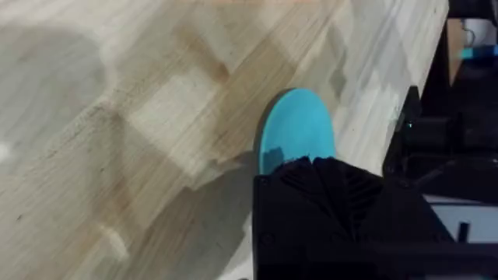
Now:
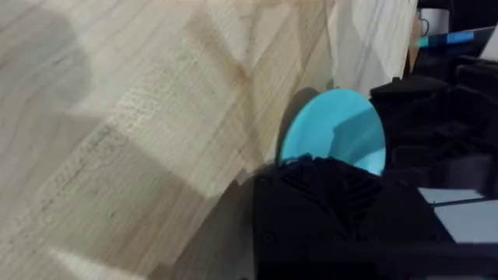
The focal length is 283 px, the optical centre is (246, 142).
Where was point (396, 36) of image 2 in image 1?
[415, 45]
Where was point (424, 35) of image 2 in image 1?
[469, 46]
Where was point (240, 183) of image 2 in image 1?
[219, 162]
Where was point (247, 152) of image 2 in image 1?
[228, 138]
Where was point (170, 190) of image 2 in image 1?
[152, 159]
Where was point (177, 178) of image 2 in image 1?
[158, 150]
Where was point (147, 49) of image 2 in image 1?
[137, 48]
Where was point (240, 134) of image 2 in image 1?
[221, 122]
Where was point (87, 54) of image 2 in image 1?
[89, 49]
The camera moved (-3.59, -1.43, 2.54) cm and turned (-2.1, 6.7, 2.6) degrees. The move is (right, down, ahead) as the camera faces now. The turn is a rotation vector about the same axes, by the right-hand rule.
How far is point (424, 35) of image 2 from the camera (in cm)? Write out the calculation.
In image 1: (469, 46)
Lens distortion: small
Without the rotation = (469, 46) rotated by (2.1, -6.7, -2.6) degrees = (418, 34)
Parallax in x = 418 - 424 = -6 px, too small to triangulate
Estimated depth ~ 209.7 cm
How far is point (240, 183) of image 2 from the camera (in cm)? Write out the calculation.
In image 1: (219, 162)
Lens distortion: small
Without the rotation = (219, 162) rotated by (2.1, -6.7, -2.6) degrees = (186, 154)
Parallax in x = 186 - 240 = -54 px
Pixels from centre = 186 - 246 = -60 px
Depth = (focal length * move right - pixels from centre * move ahead) / parallax = (283 * (-3.59) - (-60) * 2.54) / (-54) = (-1015.97 - (-152.4)) / (-54) = -863.57 / (-54) = 16.0 cm
